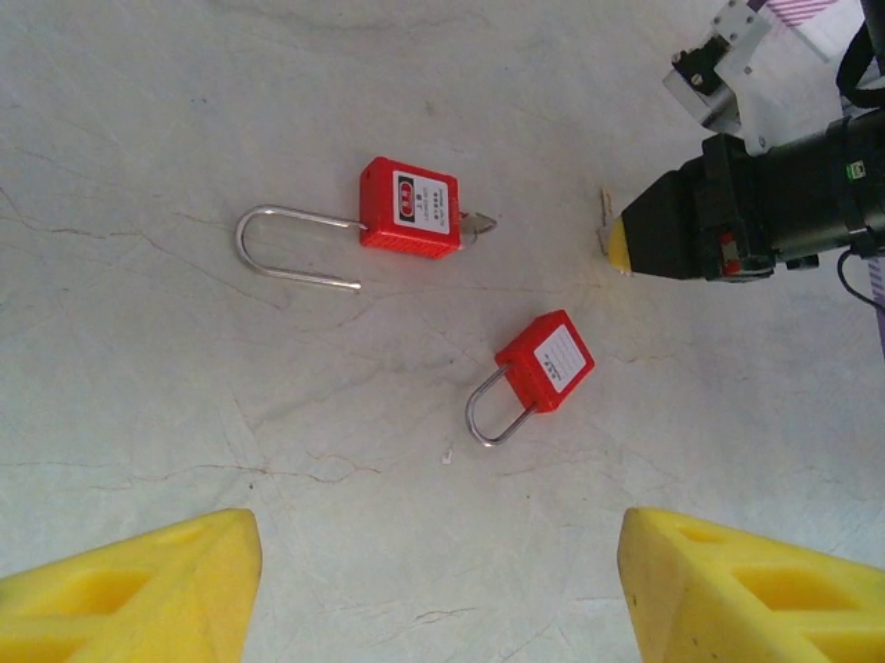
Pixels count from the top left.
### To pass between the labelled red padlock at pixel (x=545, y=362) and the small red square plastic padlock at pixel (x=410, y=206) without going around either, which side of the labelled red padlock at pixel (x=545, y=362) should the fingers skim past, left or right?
left

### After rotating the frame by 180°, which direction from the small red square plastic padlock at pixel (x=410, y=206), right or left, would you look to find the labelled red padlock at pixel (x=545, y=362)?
left

